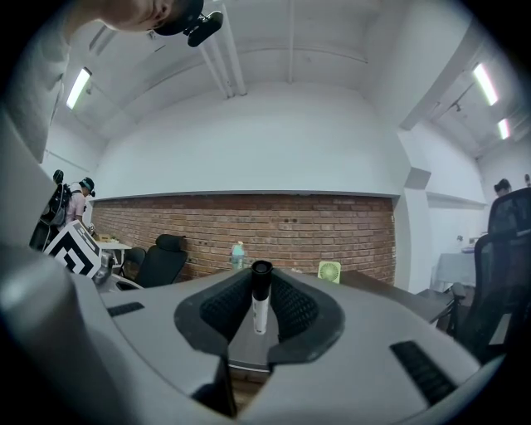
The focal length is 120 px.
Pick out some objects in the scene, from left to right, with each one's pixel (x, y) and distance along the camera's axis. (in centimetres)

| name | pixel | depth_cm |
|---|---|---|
| black office chair | [163, 261] | 87.1 |
| clear teal bottle | [237, 256] | 75.5 |
| black cap | [260, 270] | 8.7 |
| green square fan | [329, 271] | 67.0 |

